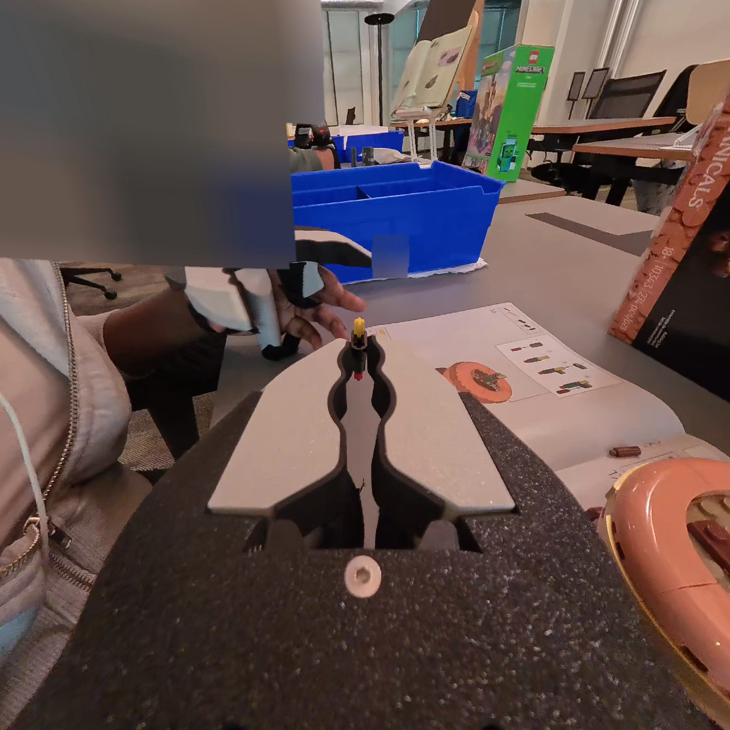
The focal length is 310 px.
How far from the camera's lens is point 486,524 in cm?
6.1

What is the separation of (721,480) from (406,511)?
0.395 feet

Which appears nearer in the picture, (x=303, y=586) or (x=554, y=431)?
(x=303, y=586)

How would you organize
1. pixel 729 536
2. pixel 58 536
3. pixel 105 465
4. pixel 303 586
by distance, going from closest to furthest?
pixel 303 586, pixel 729 536, pixel 58 536, pixel 105 465

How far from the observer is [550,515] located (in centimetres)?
6.2

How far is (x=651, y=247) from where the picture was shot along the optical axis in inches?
9.80

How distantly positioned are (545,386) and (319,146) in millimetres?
980

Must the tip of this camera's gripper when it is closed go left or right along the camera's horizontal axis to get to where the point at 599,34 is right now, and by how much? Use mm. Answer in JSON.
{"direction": "right", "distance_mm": 3172}

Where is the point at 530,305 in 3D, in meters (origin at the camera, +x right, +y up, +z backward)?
(0.188, 0.067, -0.348)

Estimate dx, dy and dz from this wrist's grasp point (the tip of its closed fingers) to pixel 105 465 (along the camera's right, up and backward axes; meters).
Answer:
(-0.198, -0.088, -0.093)

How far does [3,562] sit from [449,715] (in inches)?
9.17

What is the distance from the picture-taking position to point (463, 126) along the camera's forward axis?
12.737ft

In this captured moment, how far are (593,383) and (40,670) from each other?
1.275 feet

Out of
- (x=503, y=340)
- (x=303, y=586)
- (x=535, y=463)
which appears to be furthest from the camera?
(x=503, y=340)

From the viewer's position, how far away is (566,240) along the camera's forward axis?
19.78 inches

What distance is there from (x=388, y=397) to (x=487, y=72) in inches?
43.12

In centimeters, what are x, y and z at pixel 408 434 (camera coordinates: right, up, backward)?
(1.1, -1.8, -8.0)

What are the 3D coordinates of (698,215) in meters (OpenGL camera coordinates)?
(0.237, 0.106, -0.218)

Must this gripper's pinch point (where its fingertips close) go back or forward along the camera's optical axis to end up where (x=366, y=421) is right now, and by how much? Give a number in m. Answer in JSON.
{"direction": "forward", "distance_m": 0.088}

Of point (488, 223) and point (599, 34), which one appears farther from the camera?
point (599, 34)

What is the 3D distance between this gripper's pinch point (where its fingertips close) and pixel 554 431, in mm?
158

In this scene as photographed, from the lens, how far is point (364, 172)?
50.8 cm

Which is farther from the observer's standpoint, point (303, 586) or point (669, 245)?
point (669, 245)

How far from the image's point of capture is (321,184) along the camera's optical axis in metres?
0.51

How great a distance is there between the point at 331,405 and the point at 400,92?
1.36 meters

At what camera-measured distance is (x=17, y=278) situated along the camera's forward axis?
0.613 feet

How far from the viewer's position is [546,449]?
200 mm
